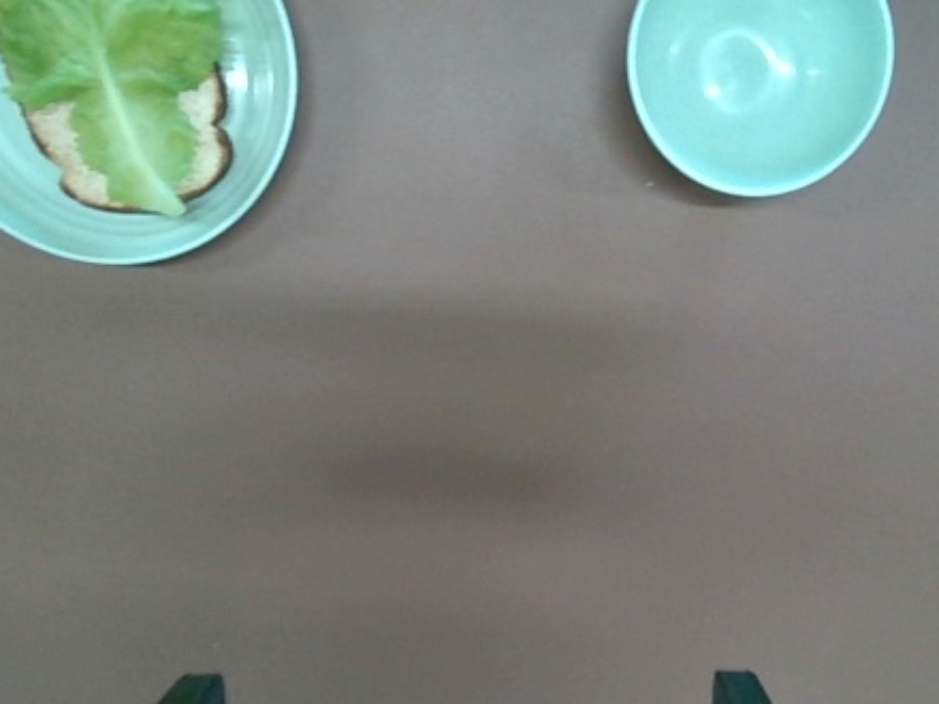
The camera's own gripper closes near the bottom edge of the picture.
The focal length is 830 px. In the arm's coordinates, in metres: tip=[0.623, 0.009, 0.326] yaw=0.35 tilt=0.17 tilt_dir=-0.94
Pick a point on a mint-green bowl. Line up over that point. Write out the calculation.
Mint-green bowl: pixel (760, 58)
Going straight down, the gripper lands at: (477, 345)
Offset right in the picture ≈ 0.157 m
Offset up in the picture ≈ 0.155 m
Picture right, in the arm's axes = (cos(yaw), sin(yaw)) = (cos(0.35), sin(0.35)) = (0.939, 0.343)
Picture up, in the arm's axes = (-sin(yaw), cos(yaw)) = (-0.343, 0.939)
Move = offset right · picture right + offset up · picture up = 0.157 · (0.939, 0.343) + 0.155 · (-0.343, 0.939) = (0.094, 0.199) m
New position = tip + move = (0.623, 0.009) + (0.094, 0.199) = (0.717, 0.208) m
Length of the move = √(0.094² + 0.199²) = 0.220 m
Lined up already (within 0.02 m)? 0.220 ≥ 0.02, so no
